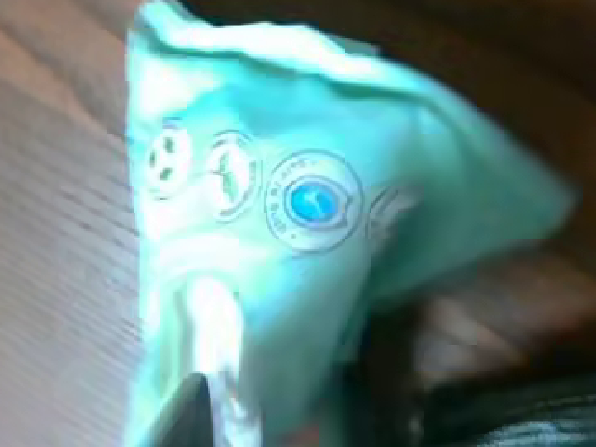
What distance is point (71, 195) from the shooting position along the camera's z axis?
131 mm

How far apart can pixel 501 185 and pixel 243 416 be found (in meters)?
0.06

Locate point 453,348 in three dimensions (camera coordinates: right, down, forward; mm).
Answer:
(32, 26, 116)

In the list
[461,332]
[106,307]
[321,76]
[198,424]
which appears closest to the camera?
[198,424]

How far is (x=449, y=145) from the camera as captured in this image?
3.58 inches

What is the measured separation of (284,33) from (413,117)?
2.8 cm

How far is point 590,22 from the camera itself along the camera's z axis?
0.284 ft

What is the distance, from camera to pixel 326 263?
3.35 inches

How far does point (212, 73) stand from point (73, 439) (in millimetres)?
135

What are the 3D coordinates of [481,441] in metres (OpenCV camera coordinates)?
(0.033, 0.040, 0.100)

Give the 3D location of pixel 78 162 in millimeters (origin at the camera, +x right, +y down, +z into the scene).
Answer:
(-53, -15, 127)

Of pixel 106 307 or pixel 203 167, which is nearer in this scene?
pixel 203 167

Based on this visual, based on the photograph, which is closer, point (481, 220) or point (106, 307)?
point (481, 220)

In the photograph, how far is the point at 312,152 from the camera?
0.08 meters

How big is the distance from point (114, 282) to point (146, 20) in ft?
0.22

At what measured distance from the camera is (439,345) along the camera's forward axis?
11.6cm

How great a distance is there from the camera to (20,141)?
0.424 ft

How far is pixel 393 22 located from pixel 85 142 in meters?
0.07

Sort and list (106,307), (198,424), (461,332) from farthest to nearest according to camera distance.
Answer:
(106,307)
(461,332)
(198,424)

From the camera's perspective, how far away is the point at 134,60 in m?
0.11

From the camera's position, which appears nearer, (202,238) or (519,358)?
(202,238)

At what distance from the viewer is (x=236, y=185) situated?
3.36 inches
